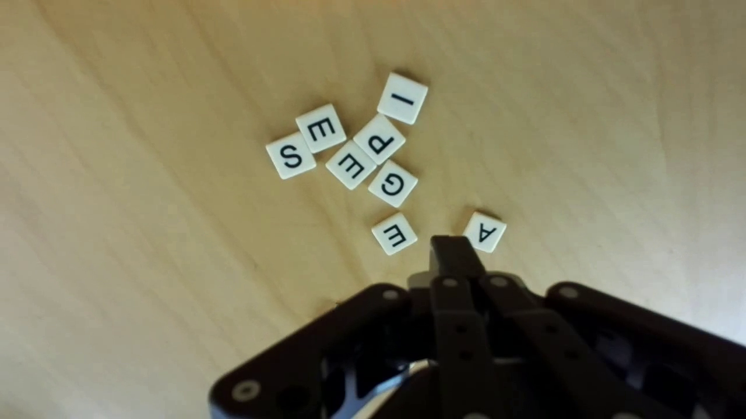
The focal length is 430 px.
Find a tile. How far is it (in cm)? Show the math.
Position in the image: (486, 232)
Opposite edges: (467, 224), (499, 240)
Apparent span = sqrt((499 - 467)^2 + (240 - 224)^2) = 36 px
True span: about 2.0 cm
Distance = focal length * true span / apparent span = 430 * 2.0 / 36 = 23.9 cm
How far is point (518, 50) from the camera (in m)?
0.195
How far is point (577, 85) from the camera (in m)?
0.202
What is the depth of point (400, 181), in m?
0.213
